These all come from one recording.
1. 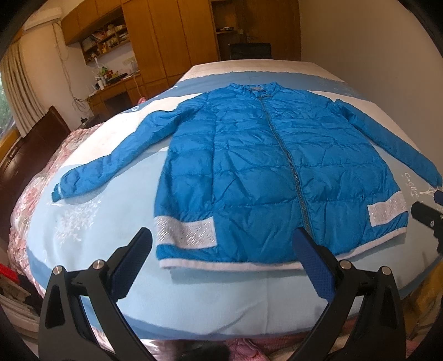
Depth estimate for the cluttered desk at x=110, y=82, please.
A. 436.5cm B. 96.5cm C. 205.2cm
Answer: C
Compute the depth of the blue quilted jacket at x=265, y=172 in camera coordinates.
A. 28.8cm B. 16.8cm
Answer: A
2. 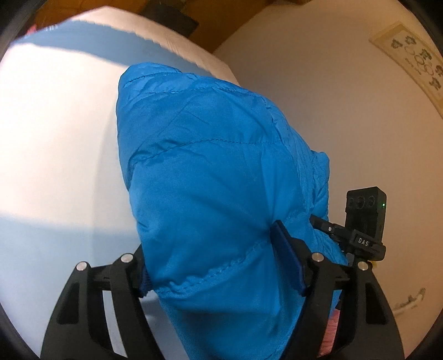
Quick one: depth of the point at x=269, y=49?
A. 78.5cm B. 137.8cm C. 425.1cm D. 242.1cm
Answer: B
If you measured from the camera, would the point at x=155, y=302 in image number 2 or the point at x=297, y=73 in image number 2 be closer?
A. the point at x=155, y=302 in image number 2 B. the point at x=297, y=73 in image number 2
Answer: A
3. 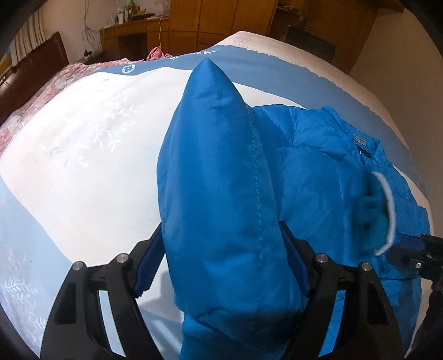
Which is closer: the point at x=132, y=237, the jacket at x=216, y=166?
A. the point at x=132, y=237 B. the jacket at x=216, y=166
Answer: B
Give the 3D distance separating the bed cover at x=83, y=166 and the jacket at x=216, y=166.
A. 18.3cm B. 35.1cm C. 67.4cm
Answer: A
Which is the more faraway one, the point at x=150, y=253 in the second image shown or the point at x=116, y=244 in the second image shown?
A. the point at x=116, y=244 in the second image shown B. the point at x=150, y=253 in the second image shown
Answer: A
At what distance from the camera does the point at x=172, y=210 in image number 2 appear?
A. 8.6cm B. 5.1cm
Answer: A
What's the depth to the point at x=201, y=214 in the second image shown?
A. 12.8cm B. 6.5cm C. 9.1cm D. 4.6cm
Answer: C
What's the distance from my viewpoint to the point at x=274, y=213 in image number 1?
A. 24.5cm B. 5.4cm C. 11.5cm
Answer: A
